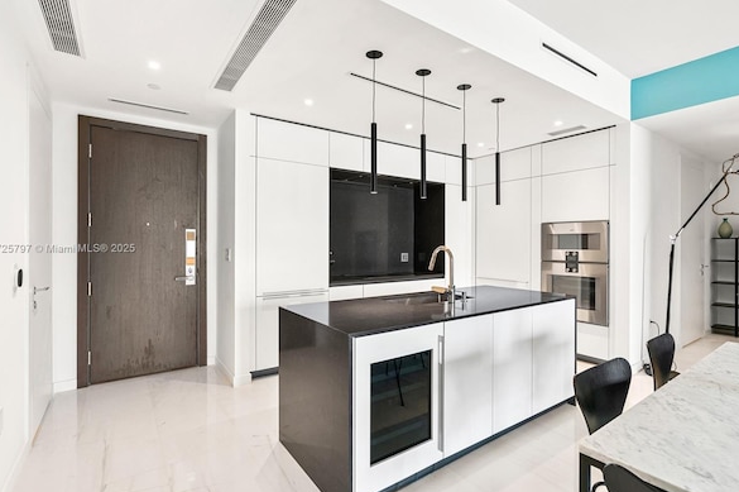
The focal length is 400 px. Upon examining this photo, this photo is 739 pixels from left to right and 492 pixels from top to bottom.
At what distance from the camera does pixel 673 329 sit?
4628 millimetres

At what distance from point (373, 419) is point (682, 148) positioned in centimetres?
523

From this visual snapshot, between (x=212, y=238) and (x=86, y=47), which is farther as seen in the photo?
(x=212, y=238)

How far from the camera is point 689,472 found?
3.07 ft

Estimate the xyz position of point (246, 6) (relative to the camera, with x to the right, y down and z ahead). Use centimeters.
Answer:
(-65, -128, 217)

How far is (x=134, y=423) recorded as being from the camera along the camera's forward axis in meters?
3.03

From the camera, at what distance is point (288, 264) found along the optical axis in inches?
160

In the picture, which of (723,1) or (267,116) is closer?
(723,1)

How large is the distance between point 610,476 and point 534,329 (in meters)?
1.96

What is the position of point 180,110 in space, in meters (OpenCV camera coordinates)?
(-1.78, -1.27, 3.82)

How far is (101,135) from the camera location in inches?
153

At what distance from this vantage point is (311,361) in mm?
2192

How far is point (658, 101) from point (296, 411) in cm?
407

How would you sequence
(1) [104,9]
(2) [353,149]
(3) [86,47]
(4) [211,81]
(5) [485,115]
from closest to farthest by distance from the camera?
(1) [104,9] → (3) [86,47] → (4) [211,81] → (5) [485,115] → (2) [353,149]

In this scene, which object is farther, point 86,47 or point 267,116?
point 267,116

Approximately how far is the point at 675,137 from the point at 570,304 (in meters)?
2.81

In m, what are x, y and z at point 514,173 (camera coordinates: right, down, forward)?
(1.86, -0.92, 5.09)

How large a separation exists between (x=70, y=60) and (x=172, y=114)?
1.14m

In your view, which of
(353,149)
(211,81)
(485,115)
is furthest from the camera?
(353,149)

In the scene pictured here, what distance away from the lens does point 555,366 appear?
2962 mm

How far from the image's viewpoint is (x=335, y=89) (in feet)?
10.5

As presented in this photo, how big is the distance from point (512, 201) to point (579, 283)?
1.31m

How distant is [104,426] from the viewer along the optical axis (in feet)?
9.73
